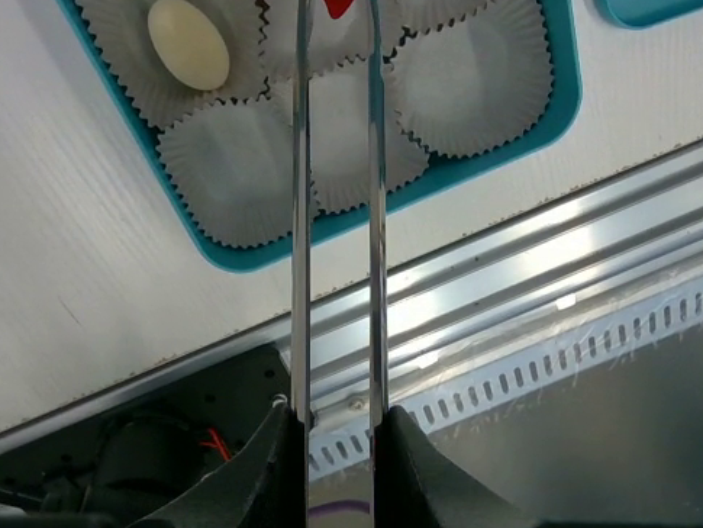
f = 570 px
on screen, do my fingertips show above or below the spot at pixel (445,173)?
In the camera image, the fingertips are below the spot at pixel (445,173).
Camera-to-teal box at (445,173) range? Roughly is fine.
The teal box at (445,173) has a depth from the camera of 0.28 metres.
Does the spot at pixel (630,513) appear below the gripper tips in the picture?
Yes.
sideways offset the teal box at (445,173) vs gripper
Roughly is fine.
Compared with the fingertips, the teal box at (445,173) sits off to the side by 0.05 metres right.
